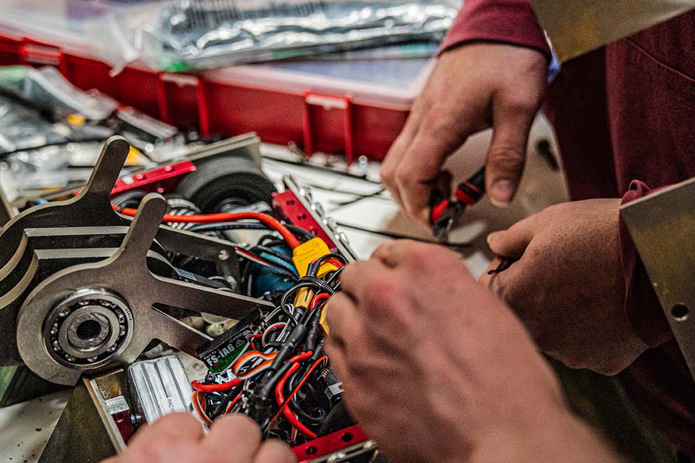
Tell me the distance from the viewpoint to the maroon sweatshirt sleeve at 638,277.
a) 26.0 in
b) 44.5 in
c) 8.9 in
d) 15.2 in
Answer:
a
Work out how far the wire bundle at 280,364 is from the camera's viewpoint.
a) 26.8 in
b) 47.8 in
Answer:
a
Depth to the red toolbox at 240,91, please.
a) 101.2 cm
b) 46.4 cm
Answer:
a
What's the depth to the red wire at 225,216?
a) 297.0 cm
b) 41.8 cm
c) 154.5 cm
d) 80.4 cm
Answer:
d
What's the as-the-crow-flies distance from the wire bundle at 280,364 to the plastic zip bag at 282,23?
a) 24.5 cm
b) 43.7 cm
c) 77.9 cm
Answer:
b
